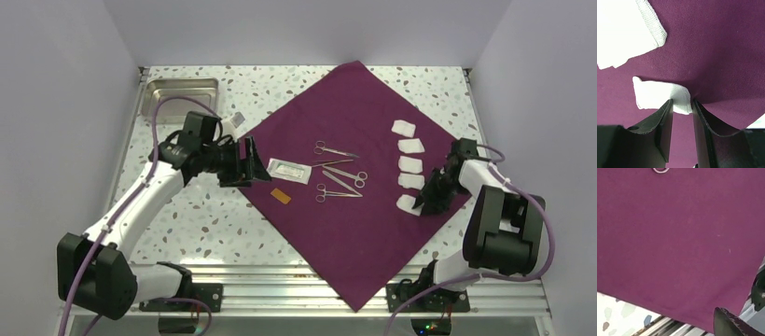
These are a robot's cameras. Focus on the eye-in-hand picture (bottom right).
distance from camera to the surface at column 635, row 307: 0.356m
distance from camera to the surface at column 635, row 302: 0.349m
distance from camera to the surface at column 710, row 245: 0.422m
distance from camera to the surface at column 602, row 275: 0.308m
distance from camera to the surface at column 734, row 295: 0.495m
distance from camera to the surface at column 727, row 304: 0.485m
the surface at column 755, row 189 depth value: 0.461m
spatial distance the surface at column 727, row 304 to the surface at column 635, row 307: 0.182m
